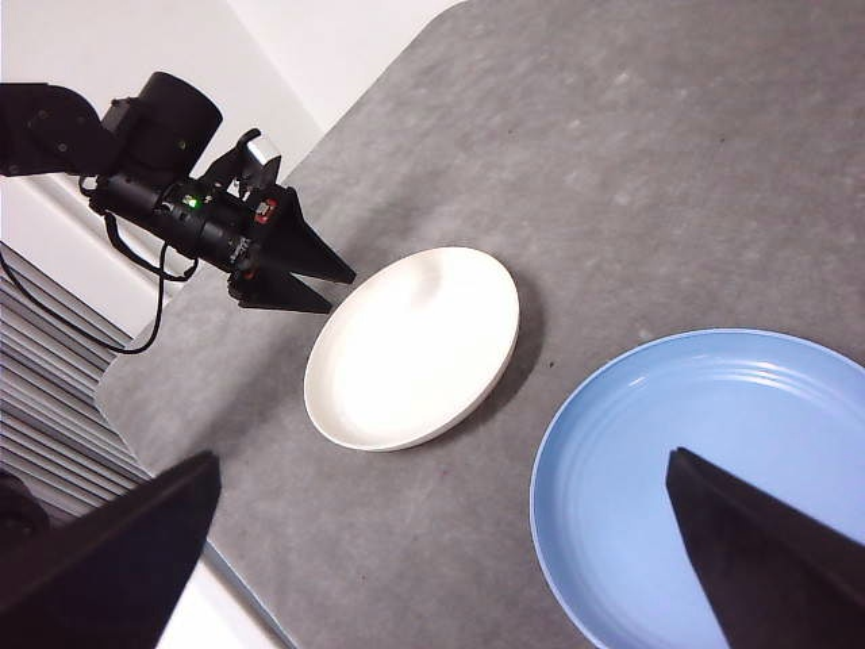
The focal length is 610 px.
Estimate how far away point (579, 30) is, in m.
0.696
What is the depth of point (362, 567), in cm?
41.6
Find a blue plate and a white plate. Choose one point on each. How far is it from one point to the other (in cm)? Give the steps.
Blue plate: pixel (633, 473), depth ~ 35.6 cm
White plate: pixel (412, 345), depth ~ 51.4 cm
Offset in the image plane ~ 15.3 cm
Depth offset = 51.4 - 35.6 = 15.8 cm
Distance = sqrt(offset in the image plane**2 + depth offset**2) = sqrt(15.3**2 + 15.8**2) = 22.0 cm
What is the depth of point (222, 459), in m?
0.556
